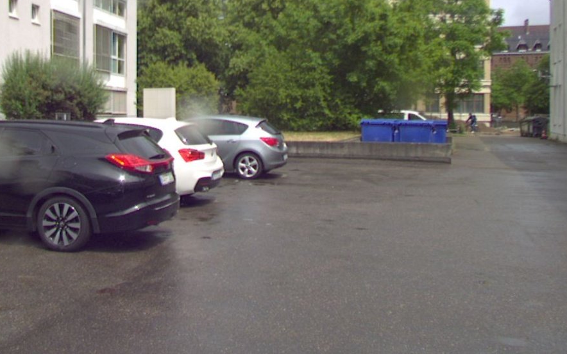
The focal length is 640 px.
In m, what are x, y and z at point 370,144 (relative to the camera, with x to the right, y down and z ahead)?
(2.52, -0.97, 20.04)

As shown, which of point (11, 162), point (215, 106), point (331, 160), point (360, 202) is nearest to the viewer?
point (11, 162)

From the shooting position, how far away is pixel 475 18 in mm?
55459

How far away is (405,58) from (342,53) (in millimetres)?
4185

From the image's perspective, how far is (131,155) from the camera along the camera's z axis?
6916 mm

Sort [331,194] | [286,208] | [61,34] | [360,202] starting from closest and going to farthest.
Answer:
[286,208] < [360,202] < [331,194] < [61,34]

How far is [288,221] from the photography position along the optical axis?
9.61 m

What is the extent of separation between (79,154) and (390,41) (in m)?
23.7

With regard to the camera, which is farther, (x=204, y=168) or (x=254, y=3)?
(x=254, y=3)

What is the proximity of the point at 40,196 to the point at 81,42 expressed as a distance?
23170 millimetres

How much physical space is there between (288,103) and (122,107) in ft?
32.9

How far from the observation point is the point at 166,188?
7.51 meters

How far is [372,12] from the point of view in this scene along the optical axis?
27.7 meters

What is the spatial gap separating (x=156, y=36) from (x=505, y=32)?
29.9 metres

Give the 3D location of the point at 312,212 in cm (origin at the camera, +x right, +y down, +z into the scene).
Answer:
(42, 53, 1053)

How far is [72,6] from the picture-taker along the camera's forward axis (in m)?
27.3

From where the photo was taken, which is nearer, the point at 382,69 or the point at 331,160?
the point at 331,160

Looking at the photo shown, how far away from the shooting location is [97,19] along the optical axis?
1183 inches

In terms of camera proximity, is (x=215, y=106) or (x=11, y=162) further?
(x=215, y=106)

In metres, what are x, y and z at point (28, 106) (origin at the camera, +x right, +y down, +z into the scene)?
(-6.86, -1.81, 16.38)

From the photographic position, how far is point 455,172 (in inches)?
729

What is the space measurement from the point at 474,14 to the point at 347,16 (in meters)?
28.1

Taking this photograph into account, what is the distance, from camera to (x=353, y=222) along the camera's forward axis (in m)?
9.31
